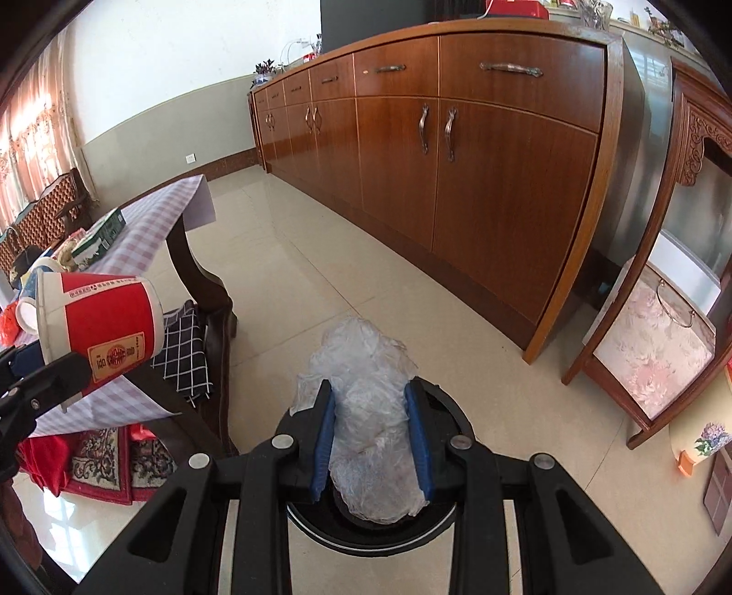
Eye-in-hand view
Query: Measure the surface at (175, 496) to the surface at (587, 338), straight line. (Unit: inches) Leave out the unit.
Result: 29.3
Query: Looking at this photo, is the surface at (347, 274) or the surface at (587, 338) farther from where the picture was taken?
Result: surface at (347, 274)
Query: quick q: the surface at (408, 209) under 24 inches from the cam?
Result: no
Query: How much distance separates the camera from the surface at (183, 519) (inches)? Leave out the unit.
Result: 1.6
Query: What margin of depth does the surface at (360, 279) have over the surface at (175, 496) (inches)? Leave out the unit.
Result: 34.1
